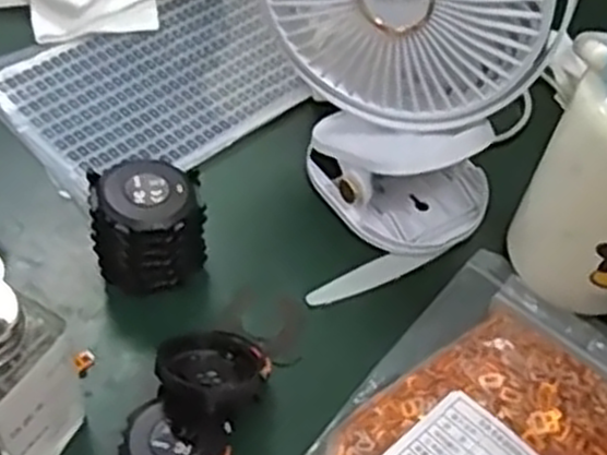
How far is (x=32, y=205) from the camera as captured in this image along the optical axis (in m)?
0.469

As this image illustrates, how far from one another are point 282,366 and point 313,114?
0.602 feet

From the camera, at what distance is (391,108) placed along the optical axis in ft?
1.510

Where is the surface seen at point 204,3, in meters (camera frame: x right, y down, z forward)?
(-0.066, -0.150, 0.579)

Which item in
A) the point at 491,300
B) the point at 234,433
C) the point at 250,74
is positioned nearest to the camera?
the point at 234,433

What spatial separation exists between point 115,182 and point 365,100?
0.142m

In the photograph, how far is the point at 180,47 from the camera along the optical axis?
55.8 centimetres

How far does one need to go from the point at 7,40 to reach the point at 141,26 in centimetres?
8.7

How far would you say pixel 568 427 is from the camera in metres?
0.379

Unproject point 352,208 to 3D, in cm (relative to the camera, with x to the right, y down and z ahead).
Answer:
(2.8, -1.0, 47.8)

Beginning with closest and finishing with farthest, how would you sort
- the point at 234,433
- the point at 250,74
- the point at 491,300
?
the point at 234,433
the point at 491,300
the point at 250,74

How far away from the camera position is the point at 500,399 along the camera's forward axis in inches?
15.14

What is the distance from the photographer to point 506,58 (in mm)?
418

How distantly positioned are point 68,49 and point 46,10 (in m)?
0.041

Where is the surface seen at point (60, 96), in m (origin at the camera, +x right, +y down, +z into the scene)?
(-0.146, -0.079, 0.518)

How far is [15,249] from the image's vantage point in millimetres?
449

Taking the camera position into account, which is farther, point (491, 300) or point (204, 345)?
point (491, 300)

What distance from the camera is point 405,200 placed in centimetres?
49.5

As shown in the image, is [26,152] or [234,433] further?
[26,152]

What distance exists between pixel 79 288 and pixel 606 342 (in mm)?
277

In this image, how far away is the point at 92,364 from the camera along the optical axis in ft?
1.341

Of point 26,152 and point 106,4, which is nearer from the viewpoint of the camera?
point 26,152
